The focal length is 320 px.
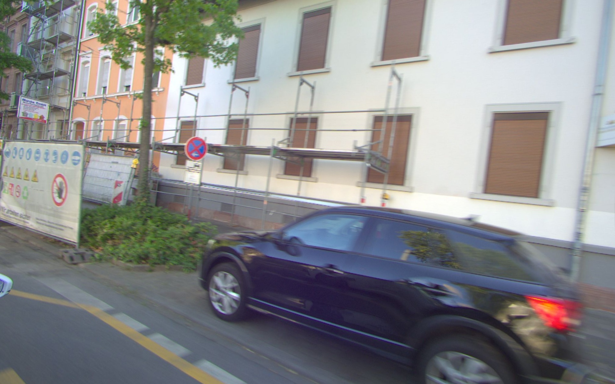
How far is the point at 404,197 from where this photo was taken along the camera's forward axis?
8062mm

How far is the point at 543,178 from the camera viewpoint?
6.56 metres

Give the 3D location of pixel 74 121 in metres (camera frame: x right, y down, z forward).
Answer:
(-13.66, -4.47, 18.41)

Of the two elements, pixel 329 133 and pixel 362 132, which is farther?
pixel 329 133

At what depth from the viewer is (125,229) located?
5935 millimetres

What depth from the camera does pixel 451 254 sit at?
2519 millimetres

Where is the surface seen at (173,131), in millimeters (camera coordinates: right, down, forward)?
(-5682, -2798, 13281)

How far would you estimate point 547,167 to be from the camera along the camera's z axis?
6.51 m

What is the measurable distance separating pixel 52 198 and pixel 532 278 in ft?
25.2

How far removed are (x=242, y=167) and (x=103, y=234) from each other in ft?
19.0

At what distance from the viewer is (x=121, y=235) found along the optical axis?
5.86 meters

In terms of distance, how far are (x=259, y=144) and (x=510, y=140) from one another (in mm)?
7170

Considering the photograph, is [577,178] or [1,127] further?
[1,127]

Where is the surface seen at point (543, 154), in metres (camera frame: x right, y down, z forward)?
(4.89, -0.94, 6.60)

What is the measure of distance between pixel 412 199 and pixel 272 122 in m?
5.20

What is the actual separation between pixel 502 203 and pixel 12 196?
35.3ft

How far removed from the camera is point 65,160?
5.89 meters

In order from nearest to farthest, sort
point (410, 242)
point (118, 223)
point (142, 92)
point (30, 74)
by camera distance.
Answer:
point (410, 242)
point (118, 223)
point (142, 92)
point (30, 74)

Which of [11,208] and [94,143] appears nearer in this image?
[11,208]

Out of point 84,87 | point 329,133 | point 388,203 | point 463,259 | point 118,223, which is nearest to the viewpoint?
point 463,259

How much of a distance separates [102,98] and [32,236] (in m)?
9.72

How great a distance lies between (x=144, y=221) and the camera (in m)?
6.65

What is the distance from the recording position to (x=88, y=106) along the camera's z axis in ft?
57.7
